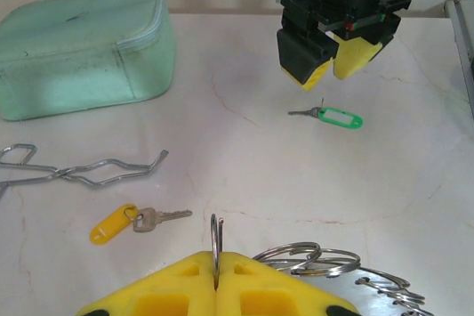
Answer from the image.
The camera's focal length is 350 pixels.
Q1. If the robot's rightward approach in the camera view was meant to end in line with the mint green pouch, which error did it make, overshot or stopped short?
A1. overshot

Q2. Reading the image from its top edge downward, does the yellow key at (106, 230) come before the mint green pouch?
A2. no

